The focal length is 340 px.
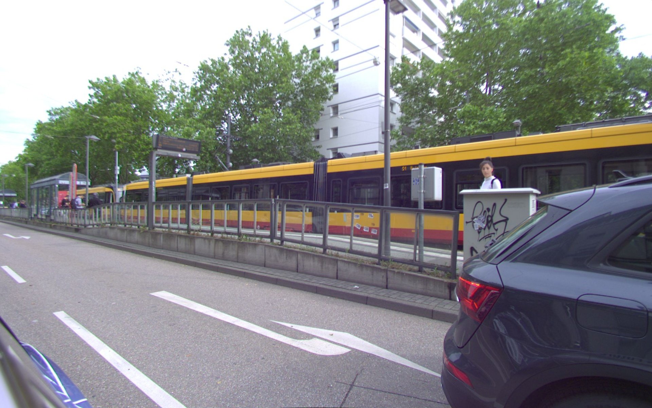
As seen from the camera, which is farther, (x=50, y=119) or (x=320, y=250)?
(x=50, y=119)

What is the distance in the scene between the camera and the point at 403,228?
11551mm

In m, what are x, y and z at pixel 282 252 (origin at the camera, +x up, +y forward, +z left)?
(-0.97, 6.87, 0.78)

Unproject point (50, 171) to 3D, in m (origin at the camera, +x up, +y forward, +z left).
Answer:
(4.87, 54.18, 43.21)

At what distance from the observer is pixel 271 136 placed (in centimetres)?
3613

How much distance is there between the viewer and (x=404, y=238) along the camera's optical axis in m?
11.6

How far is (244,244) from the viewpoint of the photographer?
25.3 ft

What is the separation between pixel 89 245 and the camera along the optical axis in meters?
13.4

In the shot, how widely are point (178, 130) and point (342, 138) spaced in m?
20.7

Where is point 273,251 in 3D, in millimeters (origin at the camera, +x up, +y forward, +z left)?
(-978, 7029, 989)

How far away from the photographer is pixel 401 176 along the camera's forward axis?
38.2ft

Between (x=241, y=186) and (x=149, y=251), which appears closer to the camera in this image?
(x=149, y=251)

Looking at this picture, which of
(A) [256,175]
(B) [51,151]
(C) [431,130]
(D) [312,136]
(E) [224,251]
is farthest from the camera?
(B) [51,151]

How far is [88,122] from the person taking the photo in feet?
137

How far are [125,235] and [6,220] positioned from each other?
102 ft

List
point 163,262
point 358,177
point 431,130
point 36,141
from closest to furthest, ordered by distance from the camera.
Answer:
1. point 163,262
2. point 358,177
3. point 431,130
4. point 36,141

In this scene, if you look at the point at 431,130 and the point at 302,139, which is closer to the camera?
the point at 431,130

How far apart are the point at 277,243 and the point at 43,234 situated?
1935cm

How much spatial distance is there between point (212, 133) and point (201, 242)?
2785cm

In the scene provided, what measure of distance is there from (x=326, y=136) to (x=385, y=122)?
3949 cm

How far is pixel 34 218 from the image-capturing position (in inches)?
980

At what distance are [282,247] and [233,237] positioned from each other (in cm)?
189

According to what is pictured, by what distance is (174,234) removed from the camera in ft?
32.7
